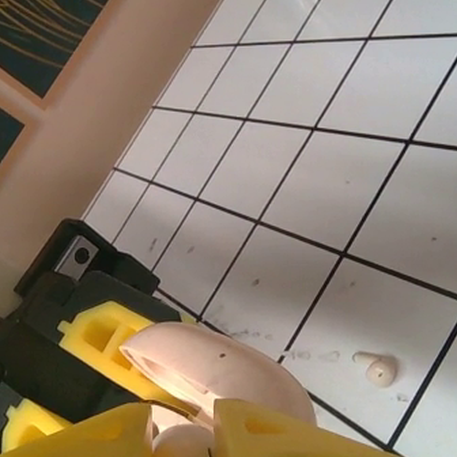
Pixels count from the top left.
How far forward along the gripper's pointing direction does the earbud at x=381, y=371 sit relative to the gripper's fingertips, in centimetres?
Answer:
Close to 19.1 centimetres.
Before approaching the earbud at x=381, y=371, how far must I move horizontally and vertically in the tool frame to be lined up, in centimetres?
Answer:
The sideways and vertical offset from the gripper's axis to the earbud at x=381, y=371 is 12.8 centimetres to the right and 15.4 centimetres down.
